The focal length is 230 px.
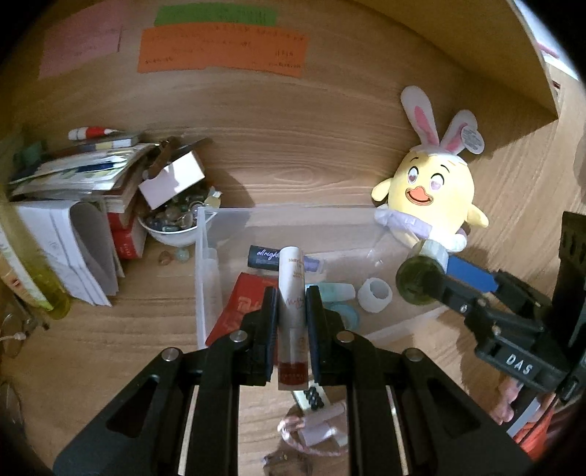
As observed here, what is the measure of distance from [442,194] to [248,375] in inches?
13.21

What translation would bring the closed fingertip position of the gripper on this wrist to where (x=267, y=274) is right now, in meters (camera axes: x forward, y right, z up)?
(0.134, -0.029, -0.010)

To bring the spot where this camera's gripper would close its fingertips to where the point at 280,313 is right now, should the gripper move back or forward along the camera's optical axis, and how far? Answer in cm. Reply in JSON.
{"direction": "back", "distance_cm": 1.9}

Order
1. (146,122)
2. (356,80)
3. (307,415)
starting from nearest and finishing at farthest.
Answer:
(307,415), (146,122), (356,80)

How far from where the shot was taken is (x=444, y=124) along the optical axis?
333mm

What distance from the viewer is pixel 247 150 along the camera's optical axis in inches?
11.54

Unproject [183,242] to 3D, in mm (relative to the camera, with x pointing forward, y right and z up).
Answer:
(239, -126, -6)

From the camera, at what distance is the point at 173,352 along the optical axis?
0.066m

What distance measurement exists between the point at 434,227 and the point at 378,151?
164 mm

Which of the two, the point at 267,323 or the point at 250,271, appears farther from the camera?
the point at 250,271

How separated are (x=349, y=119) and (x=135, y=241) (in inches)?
13.23

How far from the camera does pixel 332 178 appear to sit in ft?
1.207

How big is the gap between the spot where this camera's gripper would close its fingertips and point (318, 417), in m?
0.115

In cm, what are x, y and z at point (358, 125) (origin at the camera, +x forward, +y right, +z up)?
(31.0, 10.2, 17.4)

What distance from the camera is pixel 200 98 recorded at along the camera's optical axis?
22.2 cm

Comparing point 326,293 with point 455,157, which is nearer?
point 326,293

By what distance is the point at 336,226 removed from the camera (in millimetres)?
288

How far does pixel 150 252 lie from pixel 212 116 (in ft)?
0.631

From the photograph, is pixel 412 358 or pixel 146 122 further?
pixel 146 122

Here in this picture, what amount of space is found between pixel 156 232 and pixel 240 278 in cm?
10.8

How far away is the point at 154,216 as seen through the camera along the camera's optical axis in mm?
224

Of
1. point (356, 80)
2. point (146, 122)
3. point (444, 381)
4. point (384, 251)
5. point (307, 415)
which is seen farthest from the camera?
point (384, 251)

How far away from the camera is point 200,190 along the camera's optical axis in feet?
0.873

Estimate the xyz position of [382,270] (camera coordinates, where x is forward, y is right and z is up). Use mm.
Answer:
(313, 134, -50)

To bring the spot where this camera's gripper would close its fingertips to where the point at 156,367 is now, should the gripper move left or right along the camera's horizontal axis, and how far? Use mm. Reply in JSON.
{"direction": "left", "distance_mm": 47}

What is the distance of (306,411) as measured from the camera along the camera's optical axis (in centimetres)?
14.8

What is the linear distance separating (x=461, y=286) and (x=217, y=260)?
24.8 cm
